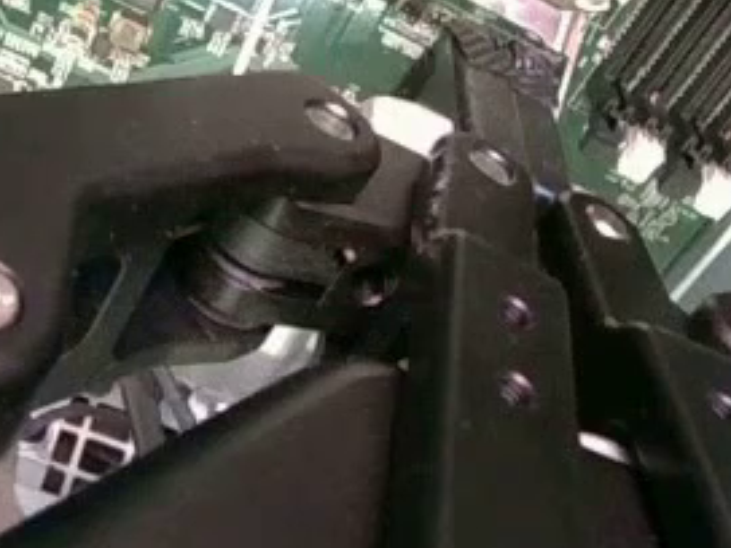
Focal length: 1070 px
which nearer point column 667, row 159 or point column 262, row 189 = point column 262, row 189
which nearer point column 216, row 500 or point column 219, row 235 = point column 216, row 500
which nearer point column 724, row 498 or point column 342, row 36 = point column 724, row 498
